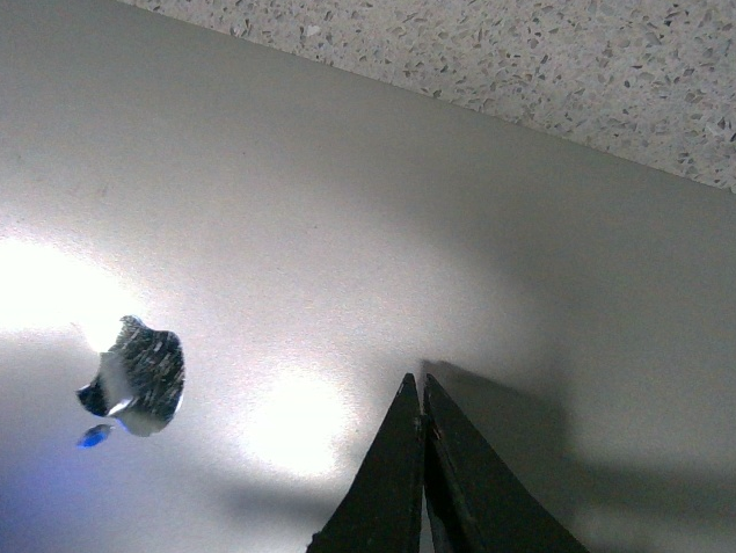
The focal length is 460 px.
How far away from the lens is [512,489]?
68mm

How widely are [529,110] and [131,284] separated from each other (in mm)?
114

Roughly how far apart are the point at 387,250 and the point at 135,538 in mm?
95

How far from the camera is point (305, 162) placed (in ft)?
0.384

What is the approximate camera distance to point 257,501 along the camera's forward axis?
0.110 metres

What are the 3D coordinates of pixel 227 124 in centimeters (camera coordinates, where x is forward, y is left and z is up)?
(12.2, 3.7, 4.0)

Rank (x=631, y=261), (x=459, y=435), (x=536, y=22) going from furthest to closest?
(x=536, y=22), (x=631, y=261), (x=459, y=435)

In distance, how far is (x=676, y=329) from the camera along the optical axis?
0.322ft

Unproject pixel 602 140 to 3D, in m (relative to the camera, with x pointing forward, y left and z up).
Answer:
(0.118, -0.060, 0.035)

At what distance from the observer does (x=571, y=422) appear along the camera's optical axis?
0.328ft

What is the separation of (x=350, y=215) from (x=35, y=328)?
90 millimetres

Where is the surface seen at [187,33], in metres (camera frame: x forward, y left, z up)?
(0.134, 0.052, 0.071)

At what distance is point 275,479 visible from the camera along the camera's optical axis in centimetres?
11.0

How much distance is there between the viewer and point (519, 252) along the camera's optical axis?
106 mm

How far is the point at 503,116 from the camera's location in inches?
4.84

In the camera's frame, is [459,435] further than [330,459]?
No

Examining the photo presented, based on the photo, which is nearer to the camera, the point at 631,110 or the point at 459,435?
the point at 459,435

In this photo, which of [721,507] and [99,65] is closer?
[721,507]

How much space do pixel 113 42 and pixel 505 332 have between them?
13.5 cm

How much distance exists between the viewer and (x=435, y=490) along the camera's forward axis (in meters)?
0.083

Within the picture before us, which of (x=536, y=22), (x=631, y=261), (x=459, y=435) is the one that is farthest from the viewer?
(x=536, y=22)

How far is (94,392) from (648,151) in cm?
15.4
